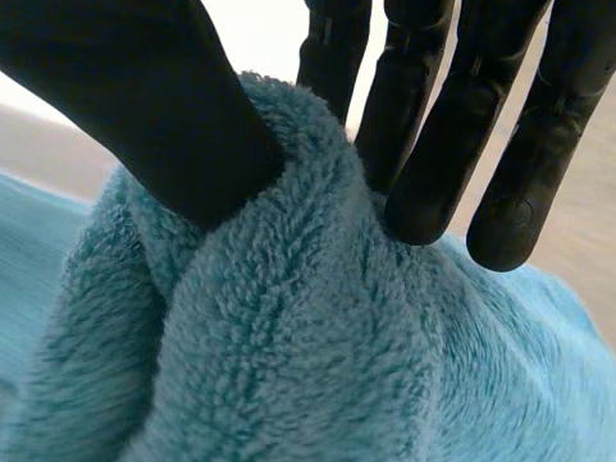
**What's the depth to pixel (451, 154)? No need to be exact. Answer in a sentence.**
The z-distance from the camera to pixel (451, 154) is 121 mm.

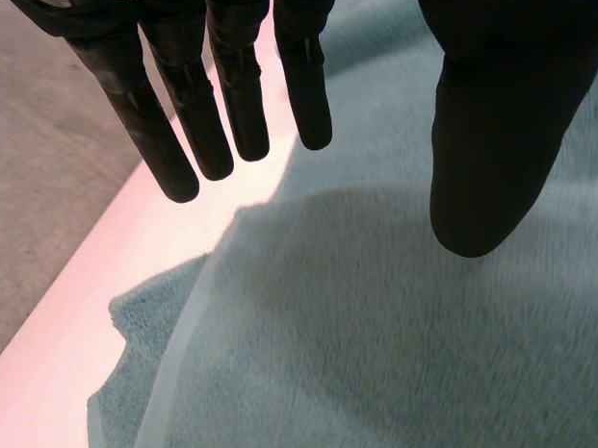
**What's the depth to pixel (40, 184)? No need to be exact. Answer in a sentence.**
The z-distance from the camera to pixel (40, 184) is 528 mm.

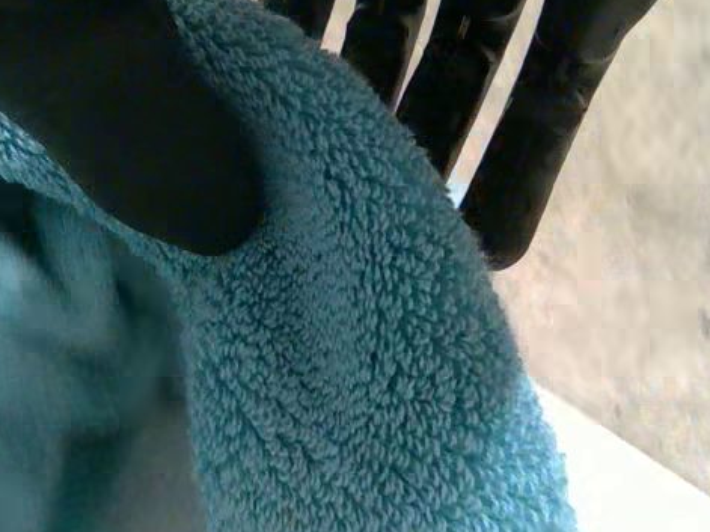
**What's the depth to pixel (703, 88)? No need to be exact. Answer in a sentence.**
The z-distance from the camera to pixel (703, 88) is 425 mm.

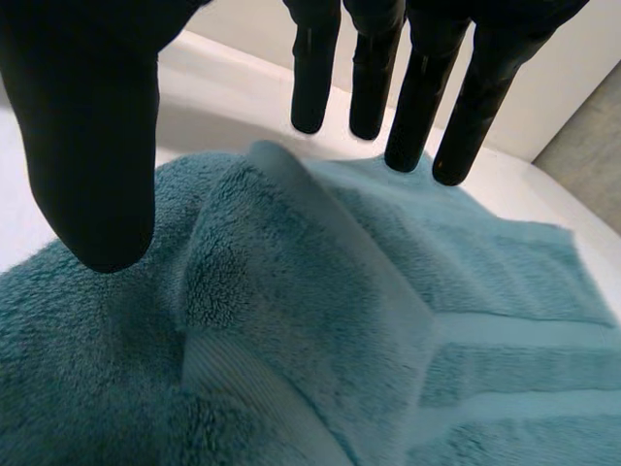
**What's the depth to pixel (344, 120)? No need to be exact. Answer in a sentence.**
The z-distance from the camera to pixel (344, 120) is 484 mm.

